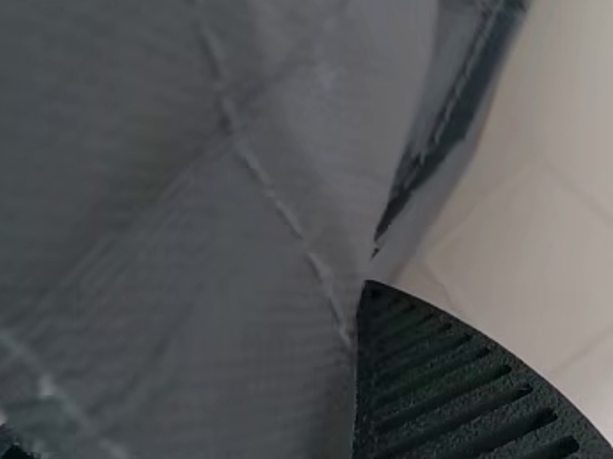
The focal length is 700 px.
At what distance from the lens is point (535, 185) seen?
22.4 cm

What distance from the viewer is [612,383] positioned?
18.2 cm

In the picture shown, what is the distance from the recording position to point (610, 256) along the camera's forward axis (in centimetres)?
19.9

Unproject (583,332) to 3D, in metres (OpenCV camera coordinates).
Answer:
(0.080, 0.029, 0.193)

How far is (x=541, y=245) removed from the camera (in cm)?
21.3

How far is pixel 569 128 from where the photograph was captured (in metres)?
0.227

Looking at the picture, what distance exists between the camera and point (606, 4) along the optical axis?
0.794ft

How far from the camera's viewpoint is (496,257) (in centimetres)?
22.0

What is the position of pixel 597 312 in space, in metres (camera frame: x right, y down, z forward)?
(0.084, 0.024, 0.193)

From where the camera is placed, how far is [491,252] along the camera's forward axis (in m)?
0.222

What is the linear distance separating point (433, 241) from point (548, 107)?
0.061 metres

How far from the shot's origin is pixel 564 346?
194 mm

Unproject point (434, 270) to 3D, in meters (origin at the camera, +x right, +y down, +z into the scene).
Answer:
(0.043, 0.014, 0.232)
